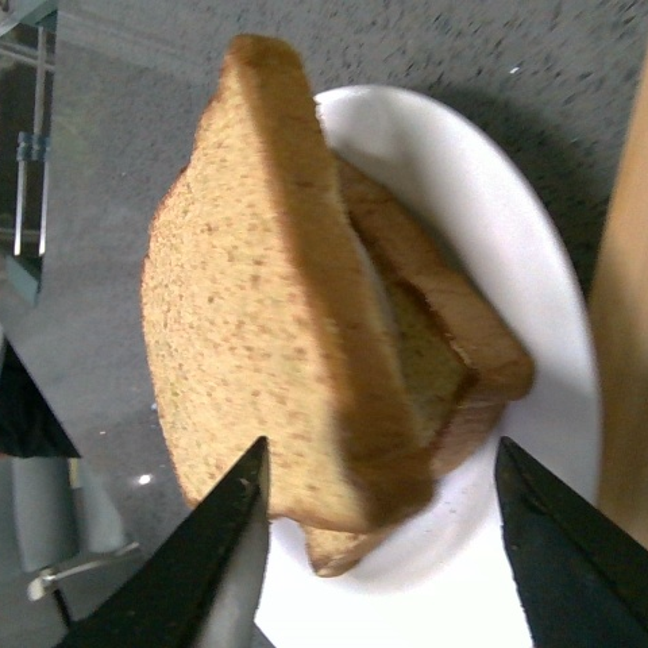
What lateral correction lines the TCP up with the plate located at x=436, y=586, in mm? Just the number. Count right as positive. +22
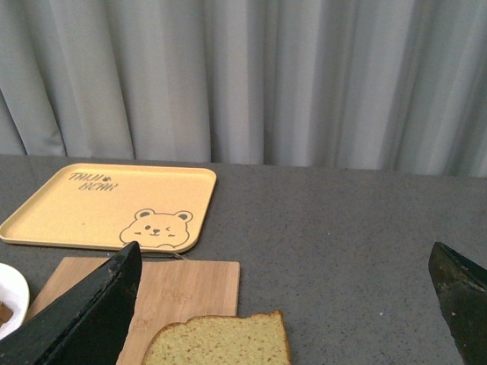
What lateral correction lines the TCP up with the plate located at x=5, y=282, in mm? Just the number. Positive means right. -301
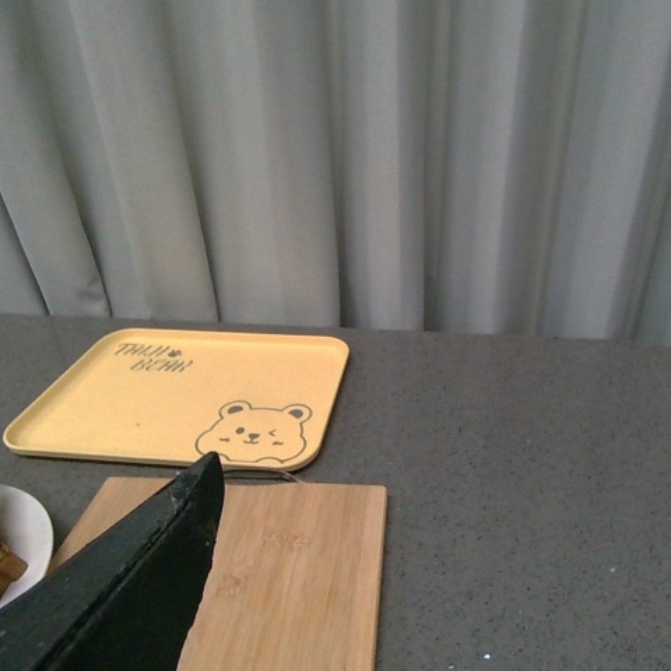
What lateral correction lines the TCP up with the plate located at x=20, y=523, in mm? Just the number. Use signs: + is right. -291
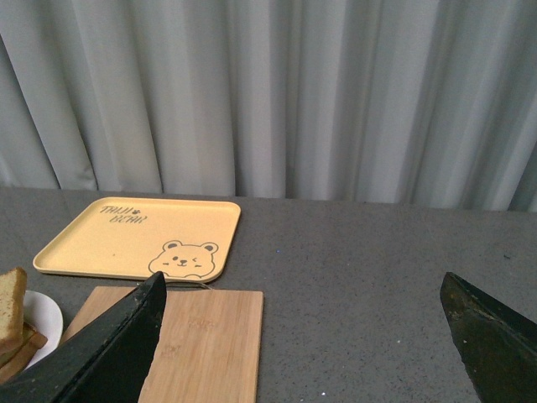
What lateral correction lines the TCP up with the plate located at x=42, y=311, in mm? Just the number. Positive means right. -295
